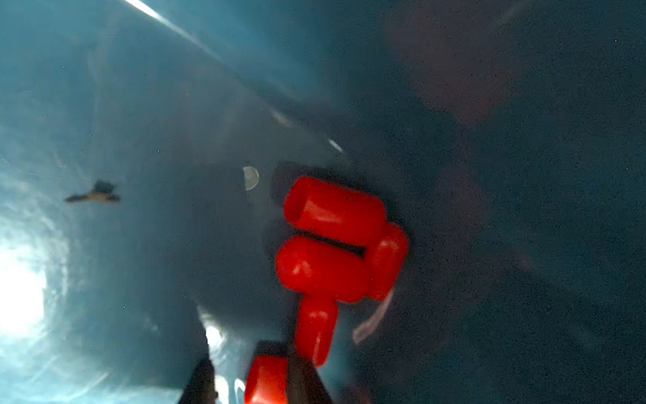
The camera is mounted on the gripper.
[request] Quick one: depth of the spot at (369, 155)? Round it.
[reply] about 4 inches
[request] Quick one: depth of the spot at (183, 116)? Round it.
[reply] about 3 inches
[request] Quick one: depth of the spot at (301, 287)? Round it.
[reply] about 4 inches
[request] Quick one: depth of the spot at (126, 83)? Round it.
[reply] about 3 inches
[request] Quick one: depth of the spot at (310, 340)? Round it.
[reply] about 4 inches
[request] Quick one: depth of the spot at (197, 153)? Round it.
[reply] about 3 inches
